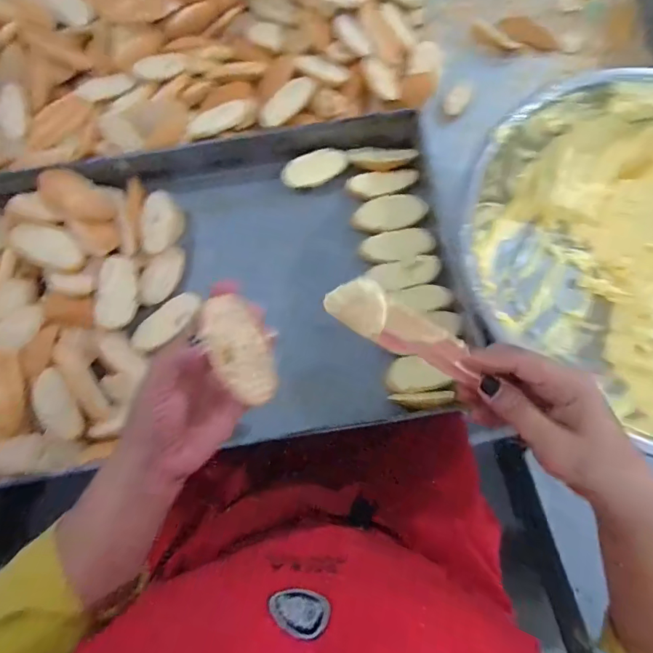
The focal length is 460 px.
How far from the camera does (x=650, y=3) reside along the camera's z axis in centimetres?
68.9

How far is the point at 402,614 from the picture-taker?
0.938 feet

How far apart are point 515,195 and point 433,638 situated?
0.48 m

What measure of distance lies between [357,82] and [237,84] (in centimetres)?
16.8

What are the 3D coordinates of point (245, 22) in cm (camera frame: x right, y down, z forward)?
(-11.8, -44.0, 63.0)

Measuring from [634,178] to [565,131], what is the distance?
0.10 metres

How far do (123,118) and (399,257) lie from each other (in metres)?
0.41

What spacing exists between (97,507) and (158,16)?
635mm

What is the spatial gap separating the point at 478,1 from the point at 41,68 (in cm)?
65.6

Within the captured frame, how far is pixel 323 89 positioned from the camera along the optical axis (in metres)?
0.60

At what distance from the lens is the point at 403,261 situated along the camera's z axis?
0.54m

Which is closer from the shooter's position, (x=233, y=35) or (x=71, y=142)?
(x=71, y=142)

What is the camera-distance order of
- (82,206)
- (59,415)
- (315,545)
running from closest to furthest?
(315,545), (59,415), (82,206)

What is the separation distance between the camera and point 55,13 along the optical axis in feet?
2.02

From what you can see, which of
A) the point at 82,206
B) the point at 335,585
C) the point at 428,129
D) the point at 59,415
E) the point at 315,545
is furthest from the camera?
the point at 428,129

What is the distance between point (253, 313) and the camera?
12.61 inches

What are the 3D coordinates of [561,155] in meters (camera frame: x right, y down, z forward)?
(0.276, -0.203, 0.538)

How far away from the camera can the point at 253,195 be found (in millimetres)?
574

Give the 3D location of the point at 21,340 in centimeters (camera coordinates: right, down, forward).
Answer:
(-34.4, 1.5, 50.2)

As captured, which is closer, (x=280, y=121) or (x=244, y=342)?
(x=244, y=342)

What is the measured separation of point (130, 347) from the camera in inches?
20.86

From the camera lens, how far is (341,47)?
600 millimetres

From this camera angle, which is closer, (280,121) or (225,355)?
(225,355)
